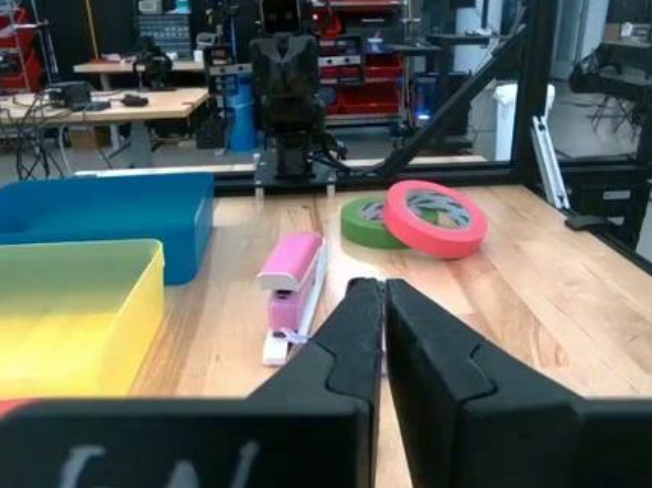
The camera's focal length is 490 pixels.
Q: Say how far the tool tip is from the pink stapler.
[A] 55 millimetres
[B] 237 millimetres
[C] 114 millimetres
A: [B] 237 millimetres
